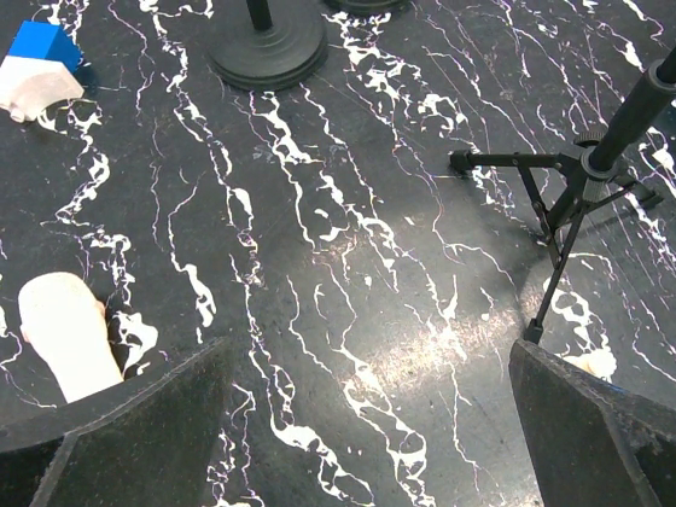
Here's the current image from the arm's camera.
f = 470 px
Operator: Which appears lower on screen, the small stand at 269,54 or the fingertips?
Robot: The fingertips.
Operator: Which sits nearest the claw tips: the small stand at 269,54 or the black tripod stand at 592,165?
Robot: The black tripod stand.
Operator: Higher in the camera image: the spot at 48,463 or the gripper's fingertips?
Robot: The gripper's fingertips.
